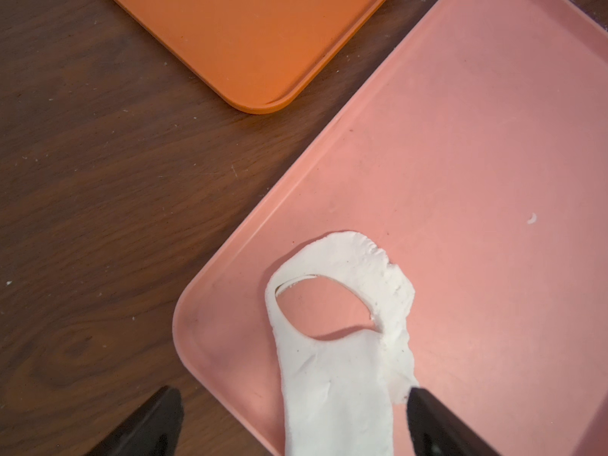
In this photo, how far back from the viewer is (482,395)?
0.577 ft

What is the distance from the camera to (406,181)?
0.645ft

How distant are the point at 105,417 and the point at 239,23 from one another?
0.914 ft

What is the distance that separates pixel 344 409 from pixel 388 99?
20.9 centimetres

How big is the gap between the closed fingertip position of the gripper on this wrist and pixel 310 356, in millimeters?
75

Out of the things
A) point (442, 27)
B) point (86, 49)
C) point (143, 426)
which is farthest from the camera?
point (442, 27)

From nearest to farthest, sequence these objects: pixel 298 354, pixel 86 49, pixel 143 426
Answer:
1. pixel 143 426
2. pixel 298 354
3. pixel 86 49

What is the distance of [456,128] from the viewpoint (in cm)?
20.8

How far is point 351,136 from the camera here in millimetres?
198

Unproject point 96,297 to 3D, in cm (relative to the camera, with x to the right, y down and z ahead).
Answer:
(-13.8, 4.3, 16.2)

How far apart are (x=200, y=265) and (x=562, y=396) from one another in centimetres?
26.1

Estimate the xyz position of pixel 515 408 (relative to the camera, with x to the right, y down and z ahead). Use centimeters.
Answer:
(14.2, 11.4, 17.7)

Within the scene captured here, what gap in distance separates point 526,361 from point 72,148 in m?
0.35

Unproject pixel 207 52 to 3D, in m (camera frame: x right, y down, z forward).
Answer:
(-0.075, -0.126, 0.195)

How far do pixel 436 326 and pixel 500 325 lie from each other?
0.150ft

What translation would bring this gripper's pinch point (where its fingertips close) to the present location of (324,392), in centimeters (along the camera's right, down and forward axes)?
(1.7, 4.4, 6.5)

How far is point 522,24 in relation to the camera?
233 mm

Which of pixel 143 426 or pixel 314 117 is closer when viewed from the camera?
pixel 143 426

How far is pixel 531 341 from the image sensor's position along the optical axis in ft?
0.61

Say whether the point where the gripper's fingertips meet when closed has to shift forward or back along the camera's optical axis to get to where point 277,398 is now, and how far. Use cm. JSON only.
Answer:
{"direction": "forward", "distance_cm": 6.9}

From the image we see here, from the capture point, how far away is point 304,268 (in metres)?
0.18

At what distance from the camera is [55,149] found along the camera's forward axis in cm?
17.5

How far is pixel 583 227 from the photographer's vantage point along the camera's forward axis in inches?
8.00

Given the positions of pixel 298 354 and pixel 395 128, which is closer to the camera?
pixel 298 354

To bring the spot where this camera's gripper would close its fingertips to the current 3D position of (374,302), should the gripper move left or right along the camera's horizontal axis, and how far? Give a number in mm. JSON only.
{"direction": "right", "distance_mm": 53}

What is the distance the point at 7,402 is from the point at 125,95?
20.5 centimetres

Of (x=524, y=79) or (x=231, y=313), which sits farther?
(x=524, y=79)
